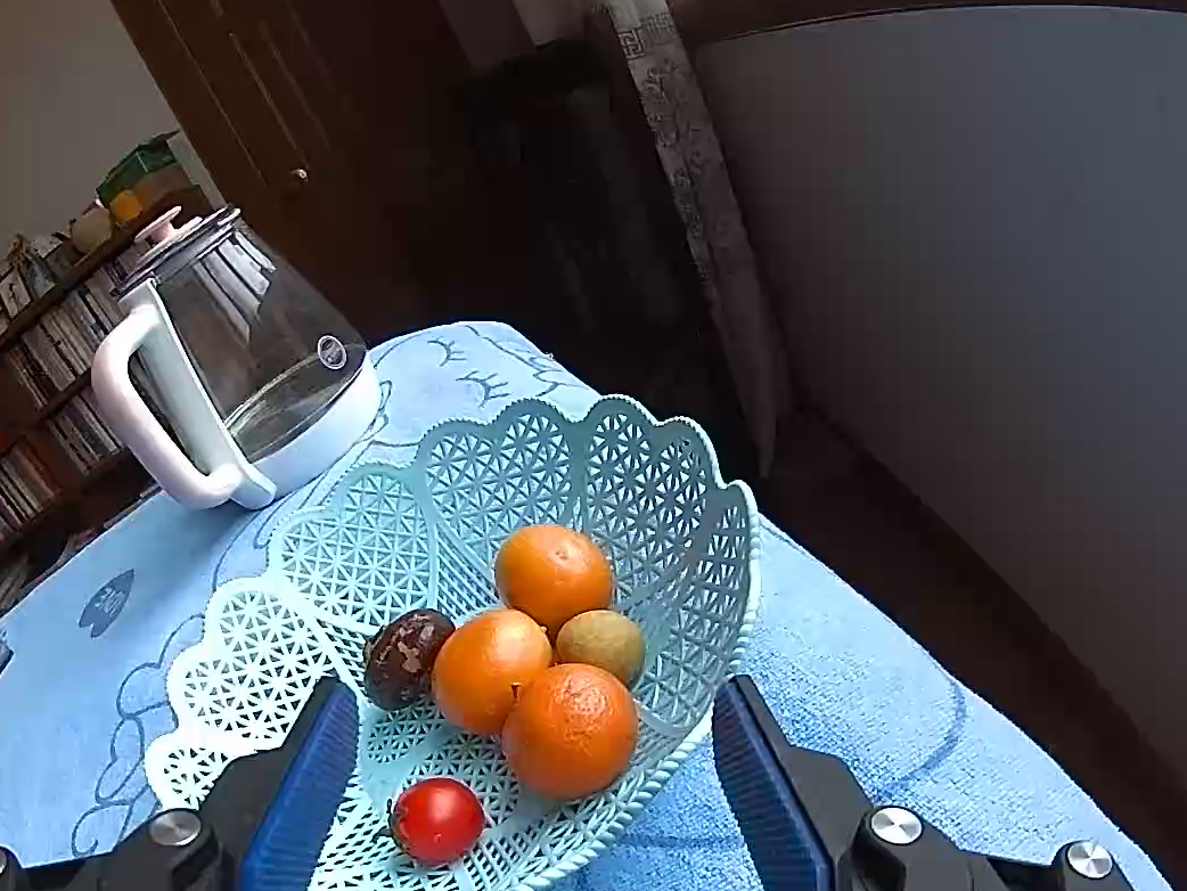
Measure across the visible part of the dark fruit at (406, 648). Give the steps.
Real size ≈ 3.7 cm
Endpoints: (384, 706), (422, 609)
Size in the image = √((422 - 384)² + (706 - 609)²) = 104 px
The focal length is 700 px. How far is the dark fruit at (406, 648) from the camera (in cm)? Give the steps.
Distance = focal length · real size / size in the image = 700 · 3.7 / 104 = 24.9 cm
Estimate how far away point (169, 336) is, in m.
0.390
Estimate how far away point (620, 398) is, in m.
0.247
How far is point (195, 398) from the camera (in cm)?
40.7
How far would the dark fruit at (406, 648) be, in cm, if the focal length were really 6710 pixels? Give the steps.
Distance = focal length · real size / size in the image = 6710 · 3.7 / 104 = 238.7 cm
